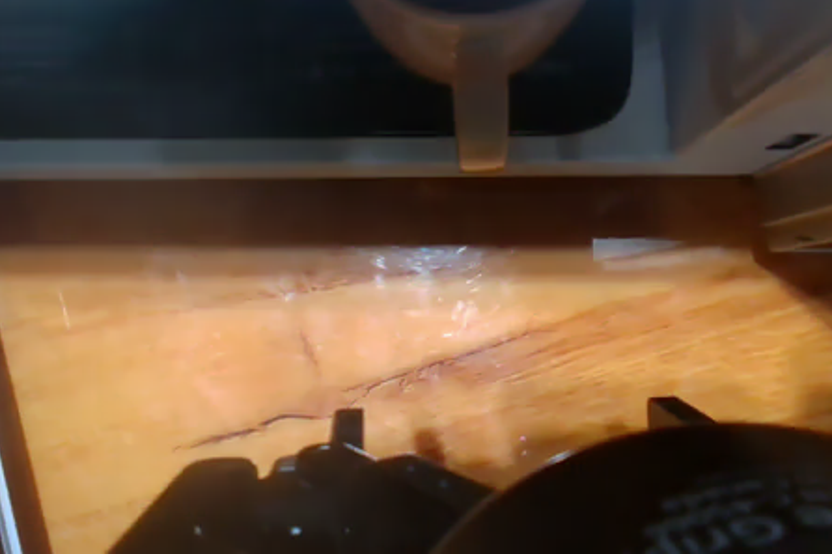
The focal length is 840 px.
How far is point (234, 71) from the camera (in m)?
0.33
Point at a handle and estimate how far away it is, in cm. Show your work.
Position in the image: (482, 71)
Edge pixels: (454, 105), (508, 105)
Size in the image = 508 - 454 = 54 px
Actual size ~ 1.5 cm
Depth = focal length * actual size / size in the image = 840 * 1.5 / 54 = 23.3 cm
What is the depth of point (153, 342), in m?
0.38
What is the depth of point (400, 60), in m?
0.29
